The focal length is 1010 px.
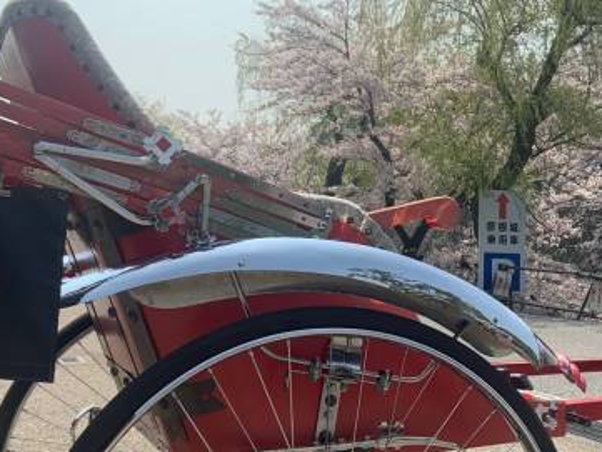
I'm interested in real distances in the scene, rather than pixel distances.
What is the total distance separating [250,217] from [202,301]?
0.98 ft

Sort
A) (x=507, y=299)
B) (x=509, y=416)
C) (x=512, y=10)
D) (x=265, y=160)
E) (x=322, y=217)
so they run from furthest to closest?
(x=265, y=160)
(x=512, y=10)
(x=507, y=299)
(x=322, y=217)
(x=509, y=416)

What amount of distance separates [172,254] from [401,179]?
725 inches

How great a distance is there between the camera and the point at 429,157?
1862cm

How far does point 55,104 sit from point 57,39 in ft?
0.59

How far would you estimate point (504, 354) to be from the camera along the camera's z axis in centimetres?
200

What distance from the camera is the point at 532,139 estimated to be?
18.0m

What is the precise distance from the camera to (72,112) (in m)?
1.96

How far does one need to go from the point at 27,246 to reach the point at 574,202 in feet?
79.5

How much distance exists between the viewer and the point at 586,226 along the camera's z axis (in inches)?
1269

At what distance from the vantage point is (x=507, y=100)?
17884mm

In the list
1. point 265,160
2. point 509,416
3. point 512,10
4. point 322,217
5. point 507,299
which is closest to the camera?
point 509,416

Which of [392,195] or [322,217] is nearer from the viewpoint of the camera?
[322,217]

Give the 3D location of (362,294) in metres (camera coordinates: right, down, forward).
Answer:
(0.12, 0.13, 1.91)

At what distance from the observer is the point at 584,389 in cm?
222

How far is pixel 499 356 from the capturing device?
2.08 metres

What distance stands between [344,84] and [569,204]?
6.98 m

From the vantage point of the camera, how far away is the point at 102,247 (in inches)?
88.6

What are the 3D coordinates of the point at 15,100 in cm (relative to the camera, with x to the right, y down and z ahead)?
(-50, -22, 192)

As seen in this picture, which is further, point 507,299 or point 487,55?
point 487,55

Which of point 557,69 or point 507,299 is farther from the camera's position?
point 557,69

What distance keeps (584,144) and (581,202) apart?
7164 millimetres

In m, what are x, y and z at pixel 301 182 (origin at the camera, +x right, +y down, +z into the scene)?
(0.03, -0.88, 21.73)
